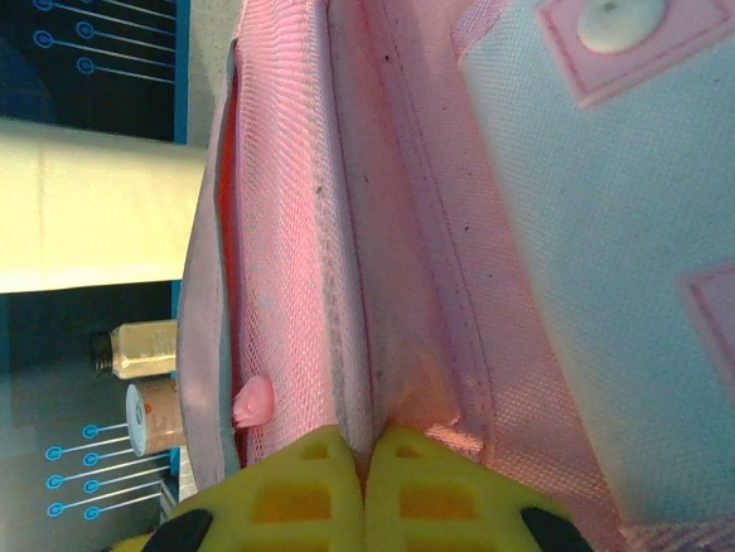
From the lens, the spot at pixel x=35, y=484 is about 22.4 inches away.
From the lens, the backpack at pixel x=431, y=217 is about 4.7 inches away.
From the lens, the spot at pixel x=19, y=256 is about 14.0 inches away.
